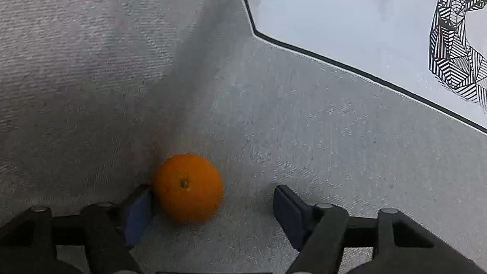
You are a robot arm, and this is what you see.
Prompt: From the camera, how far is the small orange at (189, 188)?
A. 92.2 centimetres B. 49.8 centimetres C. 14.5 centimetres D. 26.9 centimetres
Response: C

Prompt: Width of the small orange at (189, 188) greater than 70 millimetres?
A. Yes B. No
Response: B

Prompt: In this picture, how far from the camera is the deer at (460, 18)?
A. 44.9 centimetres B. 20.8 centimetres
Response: B

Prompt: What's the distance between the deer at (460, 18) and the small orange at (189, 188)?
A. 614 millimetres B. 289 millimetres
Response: B

